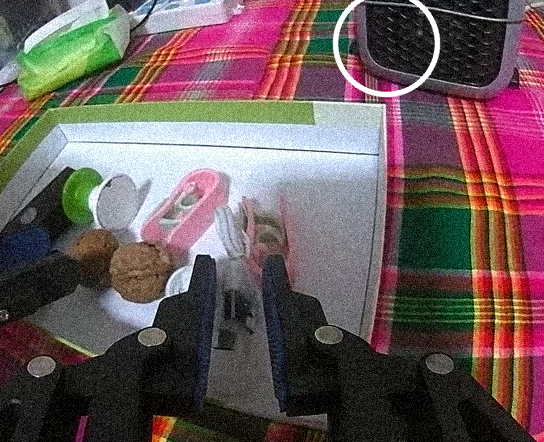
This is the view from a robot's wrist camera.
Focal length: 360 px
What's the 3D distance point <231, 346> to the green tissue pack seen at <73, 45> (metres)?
Around 0.362 m.
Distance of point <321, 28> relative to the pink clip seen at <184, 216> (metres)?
Around 0.248 m.
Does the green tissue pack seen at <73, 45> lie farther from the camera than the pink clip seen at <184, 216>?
Yep.
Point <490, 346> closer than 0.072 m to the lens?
Nope.
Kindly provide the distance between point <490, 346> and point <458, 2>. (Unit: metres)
Around 0.186 m.
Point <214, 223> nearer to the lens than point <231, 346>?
Nope.
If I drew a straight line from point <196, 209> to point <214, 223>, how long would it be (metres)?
Around 0.014 m.
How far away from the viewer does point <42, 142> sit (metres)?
Around 0.231 m.
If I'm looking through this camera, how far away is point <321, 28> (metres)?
Around 0.314 m.
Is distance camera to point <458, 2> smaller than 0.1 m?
Nope.
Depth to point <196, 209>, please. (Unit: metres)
Around 0.175 m.
